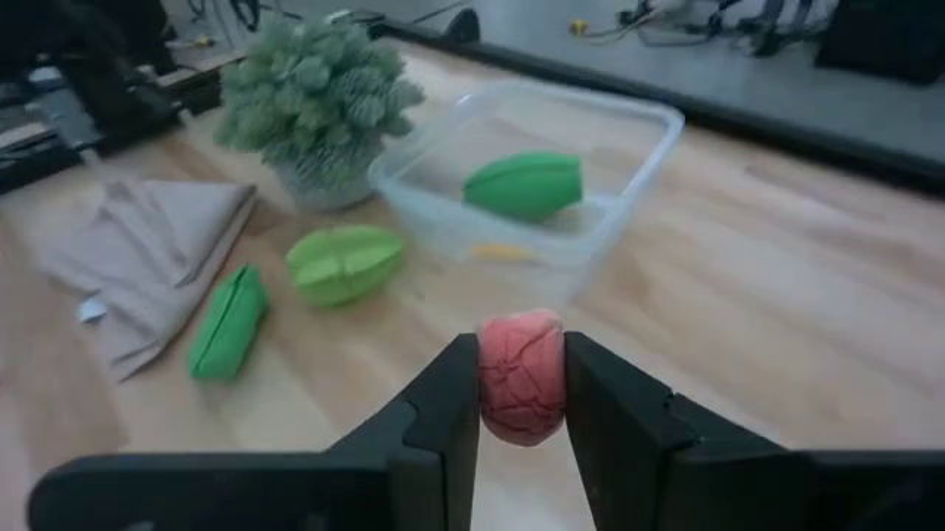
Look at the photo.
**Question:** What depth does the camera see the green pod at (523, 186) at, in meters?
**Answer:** Approximately 0.344 meters.

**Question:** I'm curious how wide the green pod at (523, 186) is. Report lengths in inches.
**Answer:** 2.0 inches

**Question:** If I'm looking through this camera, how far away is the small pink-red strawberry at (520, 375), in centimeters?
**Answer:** Approximately 9.6 centimeters.

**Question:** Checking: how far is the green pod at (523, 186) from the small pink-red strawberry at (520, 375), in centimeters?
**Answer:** My estimate is 26.2 centimeters.

